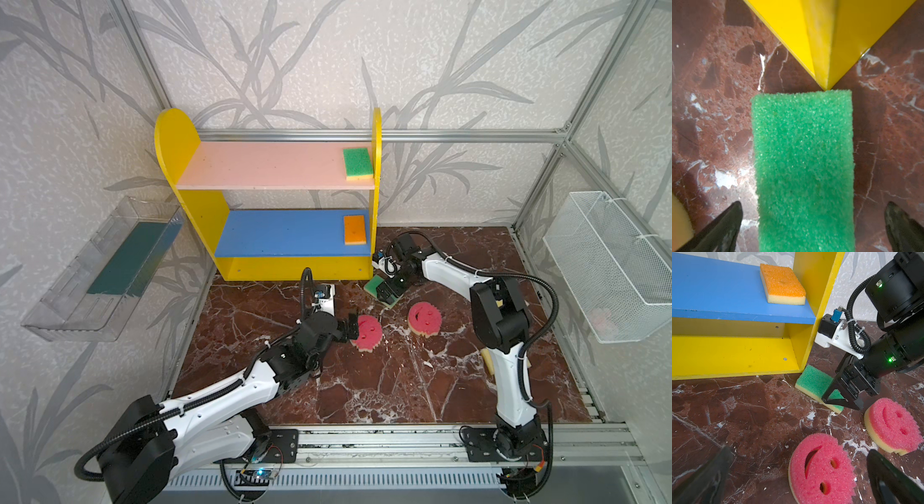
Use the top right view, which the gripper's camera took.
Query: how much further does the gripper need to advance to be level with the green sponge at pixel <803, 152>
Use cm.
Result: 1.6 centimetres
